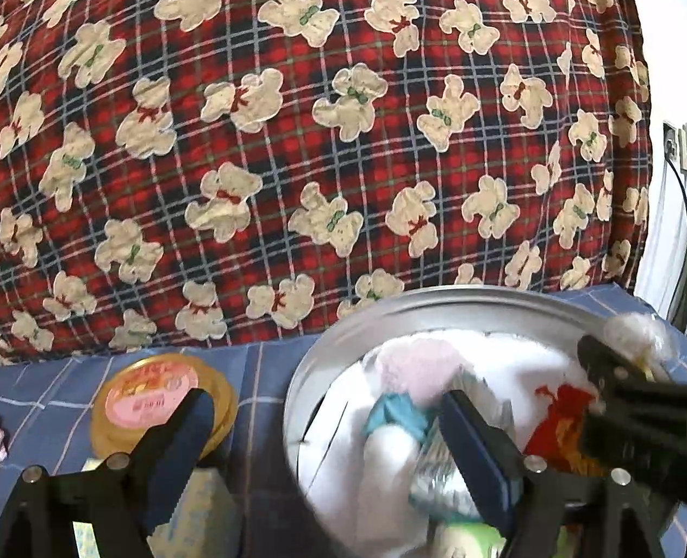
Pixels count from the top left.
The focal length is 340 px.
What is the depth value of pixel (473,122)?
approx. 0.315 m

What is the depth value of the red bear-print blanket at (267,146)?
approx. 0.282 m

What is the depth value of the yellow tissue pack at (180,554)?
approx. 0.092 m

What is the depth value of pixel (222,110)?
approx. 0.257 m

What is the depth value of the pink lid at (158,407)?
approx. 0.187 m

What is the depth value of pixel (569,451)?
approx. 0.139 m

